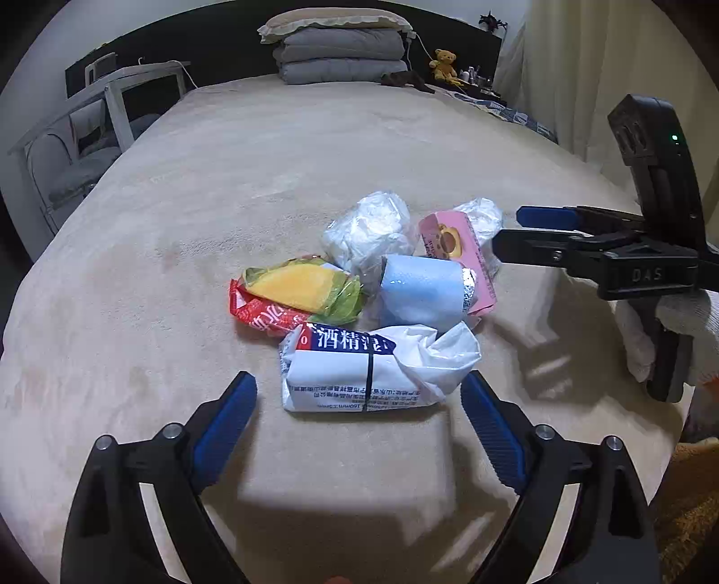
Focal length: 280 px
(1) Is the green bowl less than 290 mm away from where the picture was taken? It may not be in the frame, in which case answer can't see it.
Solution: can't see it
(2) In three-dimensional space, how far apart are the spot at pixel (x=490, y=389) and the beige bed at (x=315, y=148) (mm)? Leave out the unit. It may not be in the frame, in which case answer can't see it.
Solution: 317
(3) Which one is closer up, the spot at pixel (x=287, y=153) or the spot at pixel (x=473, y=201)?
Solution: spot at pixel (x=473, y=201)
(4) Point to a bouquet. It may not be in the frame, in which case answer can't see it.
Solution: can't see it
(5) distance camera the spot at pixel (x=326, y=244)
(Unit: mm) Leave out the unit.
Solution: 152
